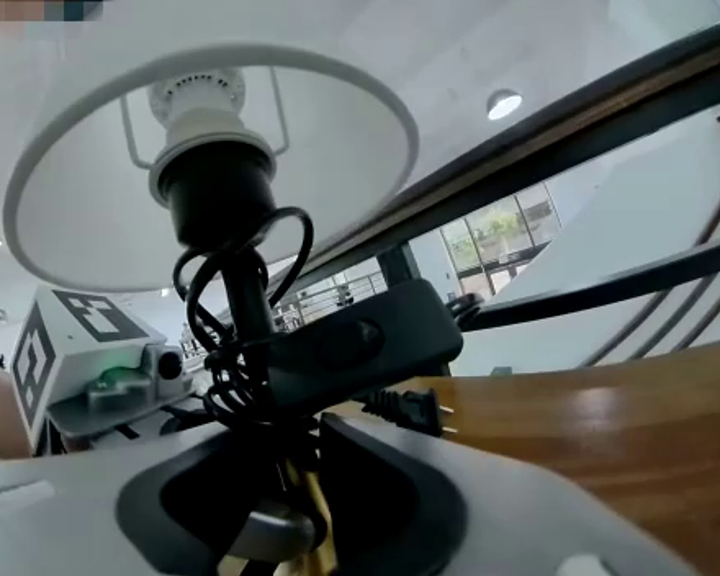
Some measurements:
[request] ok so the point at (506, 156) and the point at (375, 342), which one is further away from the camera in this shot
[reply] point at (506, 156)
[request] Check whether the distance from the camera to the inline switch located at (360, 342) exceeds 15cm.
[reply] no
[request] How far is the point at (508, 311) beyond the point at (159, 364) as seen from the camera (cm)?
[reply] 25.2
